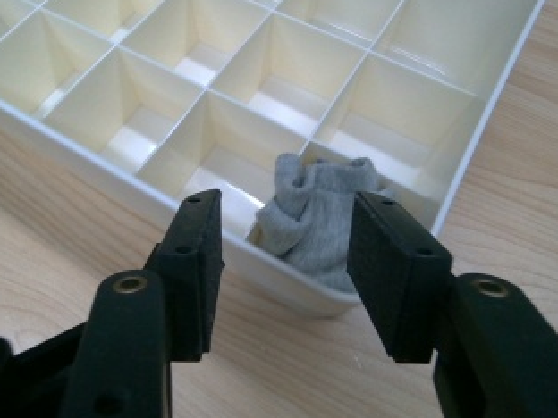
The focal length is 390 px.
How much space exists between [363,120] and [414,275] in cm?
18.3

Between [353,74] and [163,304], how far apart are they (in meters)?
0.172

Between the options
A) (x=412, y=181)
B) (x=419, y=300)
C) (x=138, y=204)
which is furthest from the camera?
(x=412, y=181)

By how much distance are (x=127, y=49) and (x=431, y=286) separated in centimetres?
19.6

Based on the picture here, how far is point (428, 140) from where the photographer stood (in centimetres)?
23.2

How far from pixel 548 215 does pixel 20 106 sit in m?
0.315

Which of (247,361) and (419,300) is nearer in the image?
(419,300)

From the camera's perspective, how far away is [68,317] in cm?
18.8

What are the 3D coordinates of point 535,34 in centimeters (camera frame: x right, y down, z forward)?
(17.7, -12.1, 27.8)

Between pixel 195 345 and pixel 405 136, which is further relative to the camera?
pixel 405 136

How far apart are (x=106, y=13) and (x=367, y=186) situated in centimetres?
21.2

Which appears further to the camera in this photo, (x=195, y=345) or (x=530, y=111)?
(x=530, y=111)

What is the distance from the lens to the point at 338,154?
17.8cm

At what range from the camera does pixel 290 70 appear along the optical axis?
0.244m

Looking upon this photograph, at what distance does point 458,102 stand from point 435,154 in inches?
1.26

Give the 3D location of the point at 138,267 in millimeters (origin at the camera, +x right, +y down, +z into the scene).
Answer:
(-74, 31, 200)

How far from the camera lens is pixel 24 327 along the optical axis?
0.185 metres

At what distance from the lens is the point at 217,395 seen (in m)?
0.177

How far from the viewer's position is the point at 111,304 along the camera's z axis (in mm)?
62

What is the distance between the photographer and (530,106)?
25.3 centimetres

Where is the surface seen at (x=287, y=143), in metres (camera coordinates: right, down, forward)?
(0.004, -0.033, 0.195)

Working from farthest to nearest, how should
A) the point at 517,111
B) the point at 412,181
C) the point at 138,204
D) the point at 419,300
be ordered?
the point at 517,111 > the point at 412,181 > the point at 138,204 > the point at 419,300

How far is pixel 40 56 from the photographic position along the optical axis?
22.5 cm
